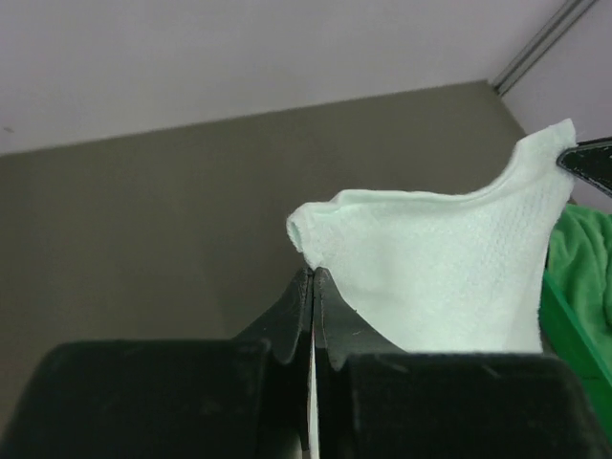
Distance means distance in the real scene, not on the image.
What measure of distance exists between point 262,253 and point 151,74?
0.245 m

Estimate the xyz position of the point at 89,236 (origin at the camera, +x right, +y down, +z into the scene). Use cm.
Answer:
(-24.8, 0.7, 41.5)

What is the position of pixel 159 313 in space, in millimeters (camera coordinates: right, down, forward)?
(-164, 90, 403)

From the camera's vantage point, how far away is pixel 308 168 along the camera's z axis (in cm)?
54.2

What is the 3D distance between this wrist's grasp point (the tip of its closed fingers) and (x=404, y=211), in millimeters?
75

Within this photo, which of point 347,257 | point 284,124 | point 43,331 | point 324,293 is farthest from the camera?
point 284,124

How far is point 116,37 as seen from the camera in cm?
36.8

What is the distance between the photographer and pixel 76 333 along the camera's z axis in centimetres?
37.2

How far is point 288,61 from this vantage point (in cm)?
49.8

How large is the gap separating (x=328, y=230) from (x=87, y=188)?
387mm

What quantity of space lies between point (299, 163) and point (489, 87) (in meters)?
0.490

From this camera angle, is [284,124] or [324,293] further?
[284,124]

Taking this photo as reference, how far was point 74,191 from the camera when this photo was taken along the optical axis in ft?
1.417

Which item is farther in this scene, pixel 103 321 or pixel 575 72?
pixel 575 72

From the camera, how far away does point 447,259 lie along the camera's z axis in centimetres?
21.7

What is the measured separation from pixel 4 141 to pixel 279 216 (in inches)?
12.82

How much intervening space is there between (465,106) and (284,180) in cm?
42.0

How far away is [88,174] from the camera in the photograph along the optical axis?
44.6 cm

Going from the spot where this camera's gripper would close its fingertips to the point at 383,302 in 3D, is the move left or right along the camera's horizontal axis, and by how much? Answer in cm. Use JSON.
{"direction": "right", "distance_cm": 3.9}

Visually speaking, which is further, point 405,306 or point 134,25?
point 134,25

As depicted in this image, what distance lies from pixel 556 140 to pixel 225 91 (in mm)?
398

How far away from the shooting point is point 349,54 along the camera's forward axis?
0.539 metres

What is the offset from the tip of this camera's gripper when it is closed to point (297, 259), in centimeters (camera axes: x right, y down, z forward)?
(-1.7, 1.8, 32.7)

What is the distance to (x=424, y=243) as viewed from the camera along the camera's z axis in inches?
8.26

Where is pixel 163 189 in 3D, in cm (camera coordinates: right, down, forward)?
(-18.5, -5.0, 46.5)

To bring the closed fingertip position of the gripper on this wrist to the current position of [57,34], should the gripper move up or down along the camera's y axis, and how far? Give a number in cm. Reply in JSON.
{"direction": "up", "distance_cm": 20.0}

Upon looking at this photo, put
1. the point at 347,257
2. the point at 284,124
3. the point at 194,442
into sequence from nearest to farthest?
the point at 194,442
the point at 347,257
the point at 284,124
